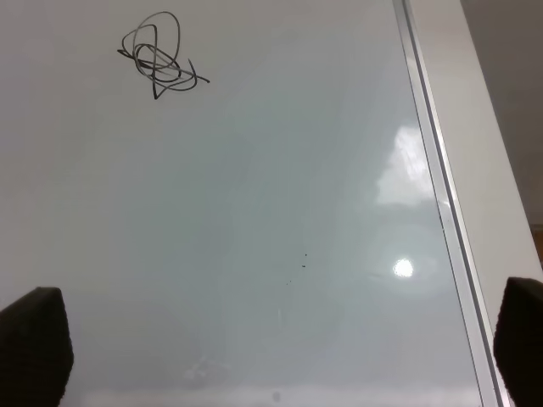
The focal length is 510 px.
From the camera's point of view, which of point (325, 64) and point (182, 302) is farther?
point (325, 64)

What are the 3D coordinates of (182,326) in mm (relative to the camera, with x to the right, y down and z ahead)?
(-62, 85, 366)

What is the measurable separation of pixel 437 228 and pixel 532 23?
37.6cm

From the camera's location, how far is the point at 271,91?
1.582 ft

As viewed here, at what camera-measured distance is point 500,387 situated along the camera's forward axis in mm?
112

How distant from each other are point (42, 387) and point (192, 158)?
1.156ft

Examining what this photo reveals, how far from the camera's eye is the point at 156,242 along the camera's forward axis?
39.7 cm

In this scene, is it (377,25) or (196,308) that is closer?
(196,308)

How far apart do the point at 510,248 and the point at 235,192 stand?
228 mm

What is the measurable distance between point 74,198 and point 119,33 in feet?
0.632

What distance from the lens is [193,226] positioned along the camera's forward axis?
1.336 ft

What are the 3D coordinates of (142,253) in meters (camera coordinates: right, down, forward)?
(-0.097, 0.036, 0.391)

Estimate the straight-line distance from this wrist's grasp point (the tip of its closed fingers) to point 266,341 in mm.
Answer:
253

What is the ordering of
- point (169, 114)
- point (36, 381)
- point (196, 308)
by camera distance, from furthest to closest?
point (169, 114)
point (196, 308)
point (36, 381)

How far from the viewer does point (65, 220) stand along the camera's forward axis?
40.0 cm

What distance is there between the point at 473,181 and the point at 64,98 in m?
0.369

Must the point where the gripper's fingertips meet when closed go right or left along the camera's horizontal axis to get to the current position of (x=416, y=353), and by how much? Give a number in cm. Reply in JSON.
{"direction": "right", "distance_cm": 10.0}

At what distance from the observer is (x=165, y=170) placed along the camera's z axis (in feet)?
1.412

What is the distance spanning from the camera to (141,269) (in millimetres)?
385

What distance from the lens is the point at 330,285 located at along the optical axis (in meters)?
0.390

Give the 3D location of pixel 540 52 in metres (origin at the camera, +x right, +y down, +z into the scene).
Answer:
(0.352, -0.200, 0.672)

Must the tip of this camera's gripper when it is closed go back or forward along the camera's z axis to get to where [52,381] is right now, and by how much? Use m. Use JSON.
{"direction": "back", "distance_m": 0.021}

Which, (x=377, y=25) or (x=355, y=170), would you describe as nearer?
(x=355, y=170)

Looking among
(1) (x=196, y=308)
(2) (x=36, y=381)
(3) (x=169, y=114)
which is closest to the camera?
(2) (x=36, y=381)

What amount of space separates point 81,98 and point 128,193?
11.2cm

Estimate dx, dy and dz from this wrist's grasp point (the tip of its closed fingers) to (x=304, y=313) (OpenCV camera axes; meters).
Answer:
(0.021, 0.048, 0.257)

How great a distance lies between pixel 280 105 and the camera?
1.557 ft
